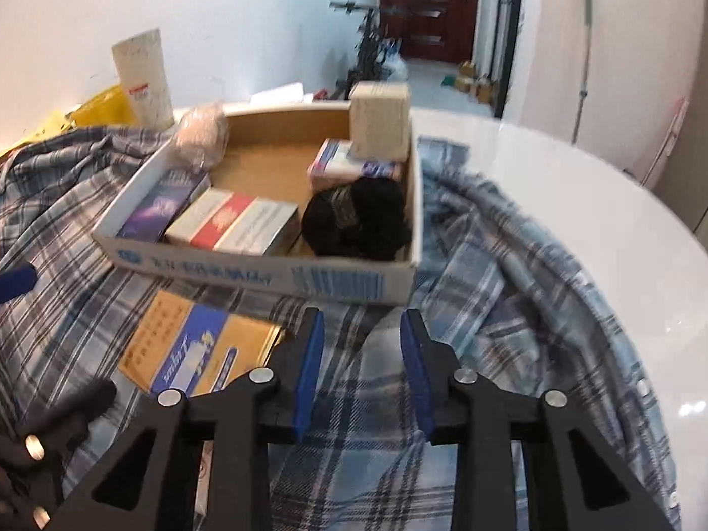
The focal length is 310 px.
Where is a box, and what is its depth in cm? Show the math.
Location: (379, 107)
Endpoints: (350, 121), (410, 121)
Size in the image = 410 - 350 = 60 px
True size ≈ 4.3 cm
Depth = focal length × true size / size in the image = 310 × 4.3 / 60 = 22.2 cm
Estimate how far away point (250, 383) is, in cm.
7.7
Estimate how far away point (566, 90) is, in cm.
100.6
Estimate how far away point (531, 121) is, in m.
1.18
